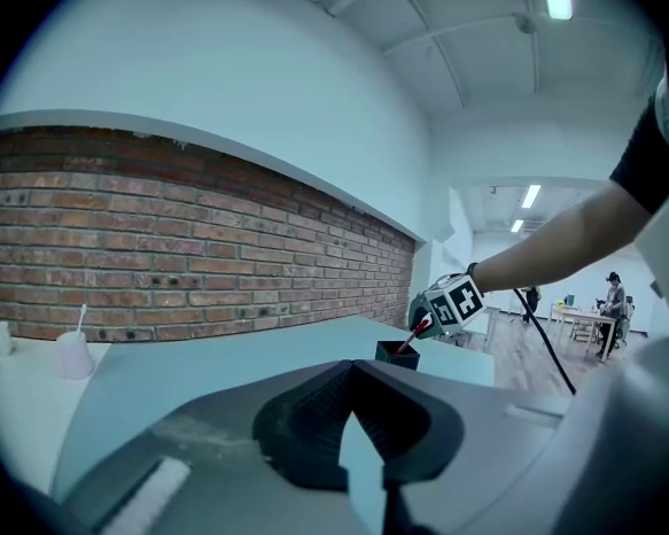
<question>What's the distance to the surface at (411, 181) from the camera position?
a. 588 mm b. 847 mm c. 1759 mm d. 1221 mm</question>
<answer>d</answer>
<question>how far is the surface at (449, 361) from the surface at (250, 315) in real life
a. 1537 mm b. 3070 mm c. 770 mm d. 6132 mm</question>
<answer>c</answer>
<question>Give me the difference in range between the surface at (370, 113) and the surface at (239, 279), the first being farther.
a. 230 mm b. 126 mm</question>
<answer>a</answer>
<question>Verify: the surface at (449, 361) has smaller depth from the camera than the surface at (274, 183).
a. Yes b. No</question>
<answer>a</answer>
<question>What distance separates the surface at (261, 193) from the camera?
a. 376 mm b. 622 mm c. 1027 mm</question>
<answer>b</answer>
